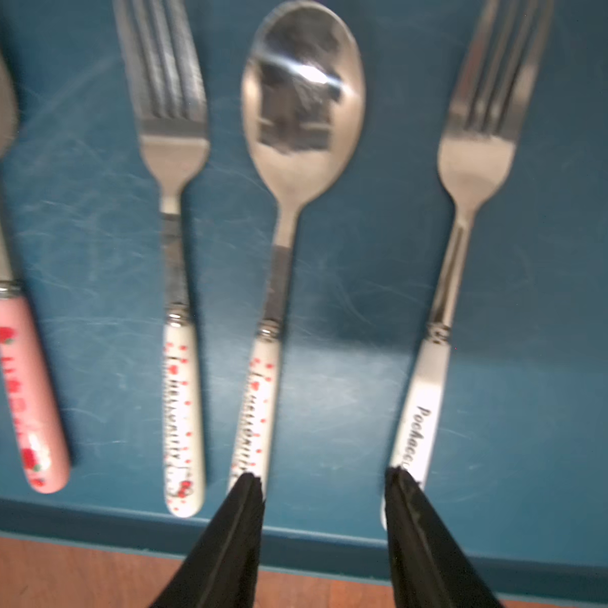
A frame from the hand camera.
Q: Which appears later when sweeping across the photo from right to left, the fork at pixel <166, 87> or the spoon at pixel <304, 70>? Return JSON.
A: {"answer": "the fork"}
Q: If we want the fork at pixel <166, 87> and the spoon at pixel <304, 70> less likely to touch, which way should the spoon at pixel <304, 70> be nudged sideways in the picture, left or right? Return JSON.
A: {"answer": "right"}
